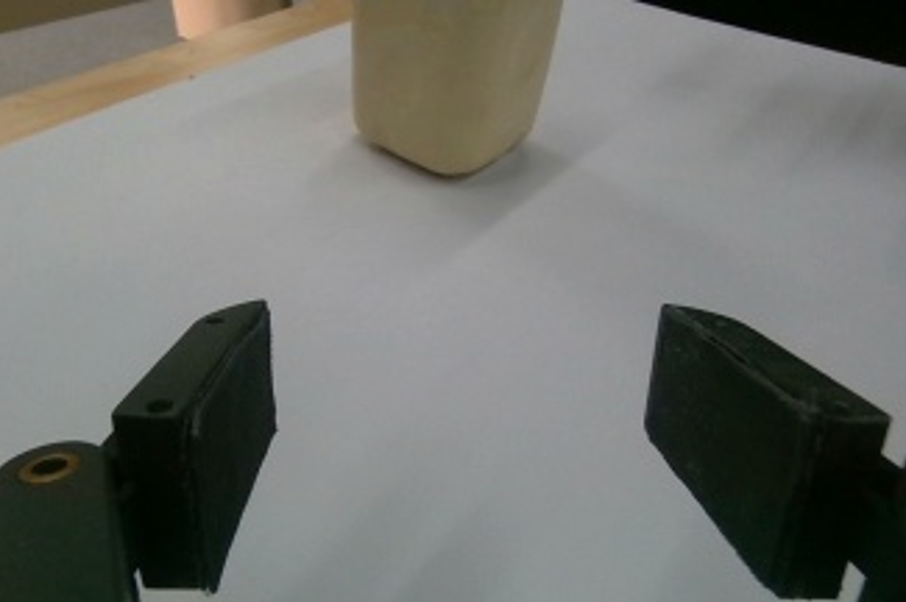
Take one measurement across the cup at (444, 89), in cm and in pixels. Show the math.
Actual size ≈ 9.8 cm
Edge pixels: (352, 89), (542, 89)
Size in the image = 542 - 352 = 190 px
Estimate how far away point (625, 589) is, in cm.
16.7
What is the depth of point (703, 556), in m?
0.176
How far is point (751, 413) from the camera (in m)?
0.077
